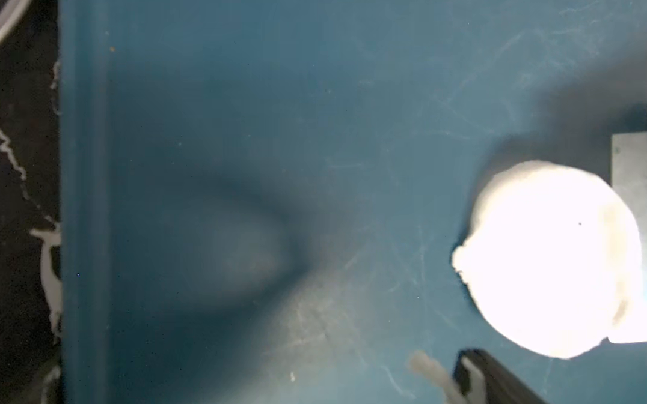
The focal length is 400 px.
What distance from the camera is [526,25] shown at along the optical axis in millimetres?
164

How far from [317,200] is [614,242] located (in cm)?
12.2

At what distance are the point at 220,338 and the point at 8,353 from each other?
0.166 ft

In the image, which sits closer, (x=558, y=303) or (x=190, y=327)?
(x=190, y=327)

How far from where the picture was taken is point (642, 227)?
7.62 inches

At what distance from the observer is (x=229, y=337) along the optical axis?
0.378ft

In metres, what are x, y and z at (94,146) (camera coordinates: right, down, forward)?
(-0.055, -0.012, 0.089)

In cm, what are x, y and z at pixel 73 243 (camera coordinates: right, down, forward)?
(-5.8, 0.9, 8.9)

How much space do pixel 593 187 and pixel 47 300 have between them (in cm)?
18.3

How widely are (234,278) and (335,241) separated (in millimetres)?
33

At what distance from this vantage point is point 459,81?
148 mm

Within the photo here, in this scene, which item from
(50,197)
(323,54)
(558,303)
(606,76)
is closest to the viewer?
(50,197)

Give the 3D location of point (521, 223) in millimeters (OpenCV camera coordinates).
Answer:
(70, 6, 161)

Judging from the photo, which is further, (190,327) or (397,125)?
(397,125)

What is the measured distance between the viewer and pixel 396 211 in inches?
5.53

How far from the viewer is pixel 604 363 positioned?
0.22 metres

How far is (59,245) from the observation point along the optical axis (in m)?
0.09

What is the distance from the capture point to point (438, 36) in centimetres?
14.1

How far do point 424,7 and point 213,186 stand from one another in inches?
3.60

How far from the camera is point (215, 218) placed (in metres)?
0.11

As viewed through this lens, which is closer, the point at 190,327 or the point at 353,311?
the point at 190,327

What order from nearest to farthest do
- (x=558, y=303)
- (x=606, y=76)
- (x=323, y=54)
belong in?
(x=323, y=54) < (x=558, y=303) < (x=606, y=76)
